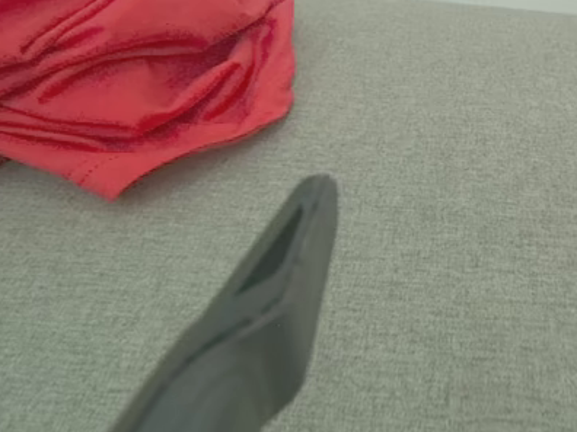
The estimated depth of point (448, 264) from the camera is 24.8 centimetres.
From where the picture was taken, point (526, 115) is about 31.7 centimetres away.
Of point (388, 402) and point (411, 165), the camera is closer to point (388, 402).
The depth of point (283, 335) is 8.7 centimetres.
